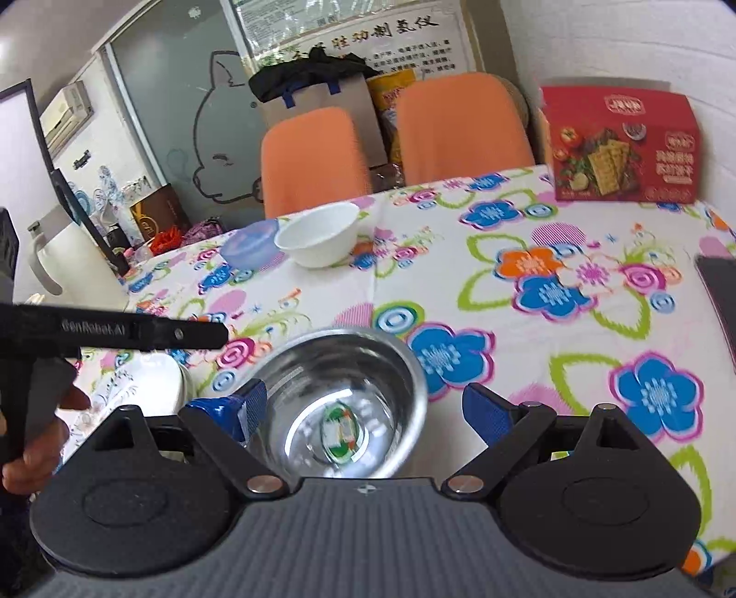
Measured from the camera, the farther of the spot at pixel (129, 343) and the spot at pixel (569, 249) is the spot at pixel (569, 249).
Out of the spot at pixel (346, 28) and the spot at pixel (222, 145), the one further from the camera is the spot at pixel (222, 145).
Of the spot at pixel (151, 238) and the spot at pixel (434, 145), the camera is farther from the spot at pixel (151, 238).
